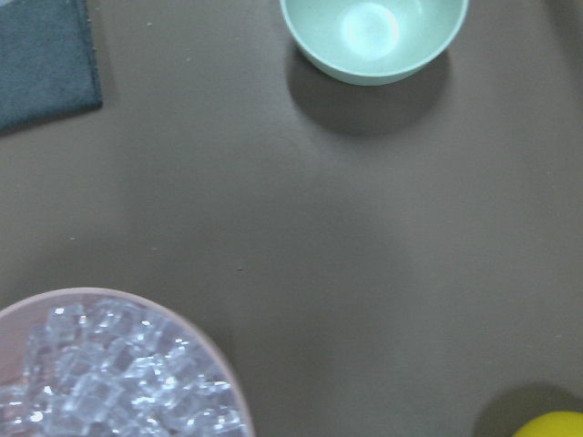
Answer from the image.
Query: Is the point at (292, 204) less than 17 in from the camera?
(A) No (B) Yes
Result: (B)
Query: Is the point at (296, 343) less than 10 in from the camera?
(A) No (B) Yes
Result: (A)
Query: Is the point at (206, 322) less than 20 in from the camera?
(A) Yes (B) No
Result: (A)
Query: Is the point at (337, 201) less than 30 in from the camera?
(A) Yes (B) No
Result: (A)
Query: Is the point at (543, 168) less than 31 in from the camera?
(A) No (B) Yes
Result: (B)
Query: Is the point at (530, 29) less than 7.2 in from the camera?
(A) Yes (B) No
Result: (B)
